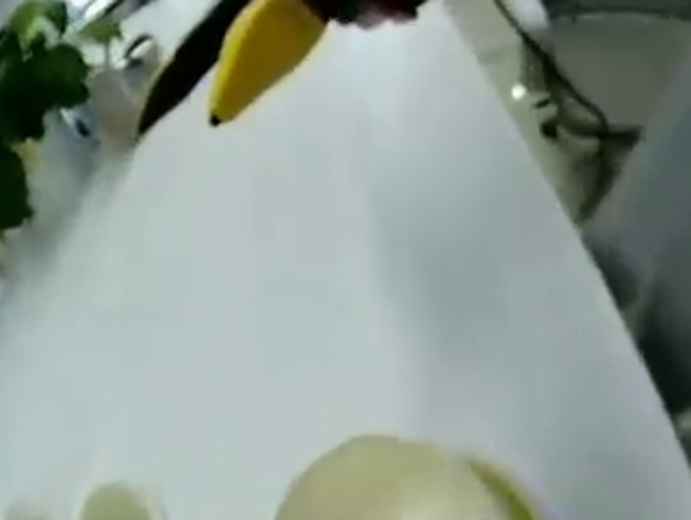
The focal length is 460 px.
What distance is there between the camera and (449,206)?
11.19 inches

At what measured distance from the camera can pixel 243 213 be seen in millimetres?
364

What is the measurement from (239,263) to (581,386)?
0.798ft

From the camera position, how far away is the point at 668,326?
7.47 inches

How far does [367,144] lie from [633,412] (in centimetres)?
26.8

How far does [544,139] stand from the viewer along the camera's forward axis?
1194mm

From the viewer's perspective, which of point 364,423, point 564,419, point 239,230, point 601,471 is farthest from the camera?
point 239,230

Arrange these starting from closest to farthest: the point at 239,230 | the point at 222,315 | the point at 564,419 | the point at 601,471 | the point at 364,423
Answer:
the point at 601,471, the point at 564,419, the point at 364,423, the point at 222,315, the point at 239,230

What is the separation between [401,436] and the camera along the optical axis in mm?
214

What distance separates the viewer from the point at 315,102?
422mm

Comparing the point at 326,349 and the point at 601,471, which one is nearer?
the point at 601,471

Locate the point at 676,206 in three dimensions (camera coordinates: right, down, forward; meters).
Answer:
(0.149, -0.031, 0.173)

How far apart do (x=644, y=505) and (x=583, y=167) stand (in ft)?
3.679

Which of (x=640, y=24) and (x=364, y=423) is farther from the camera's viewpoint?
(x=640, y=24)

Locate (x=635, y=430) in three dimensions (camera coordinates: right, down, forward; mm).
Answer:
(129, 76, 167)

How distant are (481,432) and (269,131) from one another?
33.2 centimetres

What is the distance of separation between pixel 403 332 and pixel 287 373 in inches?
2.89

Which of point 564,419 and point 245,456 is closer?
point 564,419

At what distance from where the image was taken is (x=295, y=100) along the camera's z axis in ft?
1.445

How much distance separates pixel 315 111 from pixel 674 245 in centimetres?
32.4

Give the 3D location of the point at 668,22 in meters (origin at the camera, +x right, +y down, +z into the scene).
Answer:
(0.724, -0.657, 0.850)

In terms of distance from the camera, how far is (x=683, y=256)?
0.174 metres

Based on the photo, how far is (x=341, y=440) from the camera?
0.226 m
